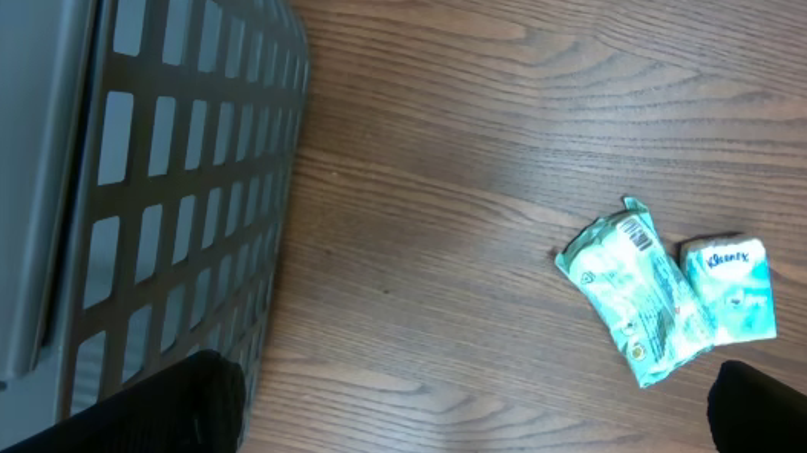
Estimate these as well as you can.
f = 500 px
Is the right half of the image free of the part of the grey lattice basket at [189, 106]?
Yes
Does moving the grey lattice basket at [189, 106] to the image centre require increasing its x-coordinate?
Yes
